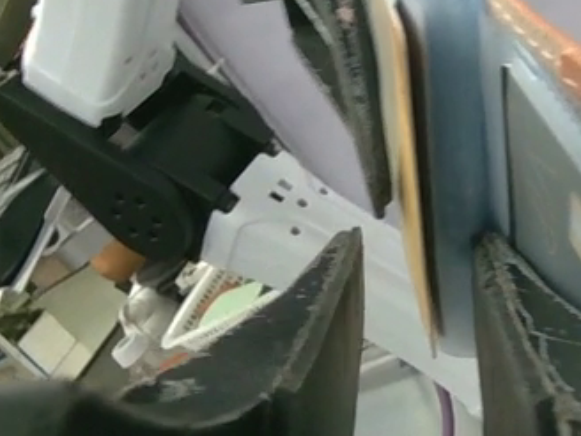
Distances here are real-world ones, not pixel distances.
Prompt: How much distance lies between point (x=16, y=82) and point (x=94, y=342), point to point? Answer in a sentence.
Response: That's roughly 448.9 centimeters.

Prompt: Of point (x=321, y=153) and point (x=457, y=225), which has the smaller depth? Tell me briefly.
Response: Point (x=457, y=225), by the look of it.

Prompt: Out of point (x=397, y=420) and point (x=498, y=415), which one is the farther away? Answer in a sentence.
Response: Point (x=397, y=420) is more distant.

